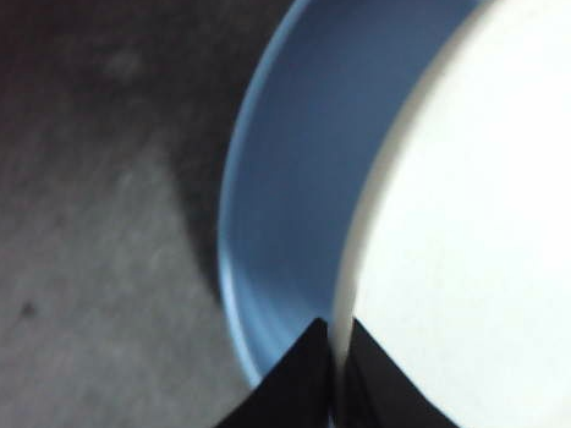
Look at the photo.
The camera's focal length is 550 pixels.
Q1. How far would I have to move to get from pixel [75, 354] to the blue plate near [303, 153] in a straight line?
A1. 88 millimetres

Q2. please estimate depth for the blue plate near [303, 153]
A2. 171 millimetres

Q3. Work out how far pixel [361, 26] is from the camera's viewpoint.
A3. 167 millimetres

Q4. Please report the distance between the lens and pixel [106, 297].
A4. 166 millimetres

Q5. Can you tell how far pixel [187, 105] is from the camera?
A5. 160 millimetres

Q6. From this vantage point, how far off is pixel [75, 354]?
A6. 166 millimetres

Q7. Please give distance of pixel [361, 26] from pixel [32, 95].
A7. 93 millimetres

